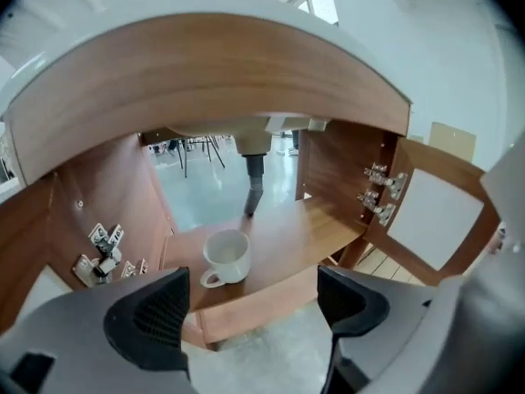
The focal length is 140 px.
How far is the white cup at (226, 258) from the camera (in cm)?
24.1
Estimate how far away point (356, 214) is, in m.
0.360
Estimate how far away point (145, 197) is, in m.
0.277
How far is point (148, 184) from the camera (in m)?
0.316
